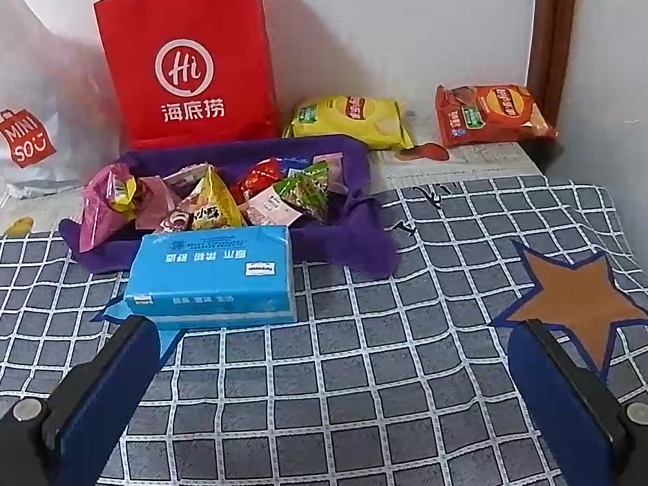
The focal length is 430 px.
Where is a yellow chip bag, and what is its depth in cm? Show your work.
Position in the image: (374, 122)
Edge pixels: (292, 118), (402, 125)
Size in pixels = √((402 − 292)² + (125 − 118)²) = 110 px
Real size ≈ 16.5 cm
Depth = focal length × real size ÷ size in pixels = 430 × 16.5 ÷ 110 = 64.5 cm
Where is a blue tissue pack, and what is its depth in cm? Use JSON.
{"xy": [197, 278], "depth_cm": 36.3}
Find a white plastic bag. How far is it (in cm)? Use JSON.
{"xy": [40, 112], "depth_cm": 49.1}
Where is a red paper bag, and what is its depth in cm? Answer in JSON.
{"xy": [186, 43], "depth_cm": 51.3}
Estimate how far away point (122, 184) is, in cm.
44.0
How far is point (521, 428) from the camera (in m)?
0.282
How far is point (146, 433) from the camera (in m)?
0.287
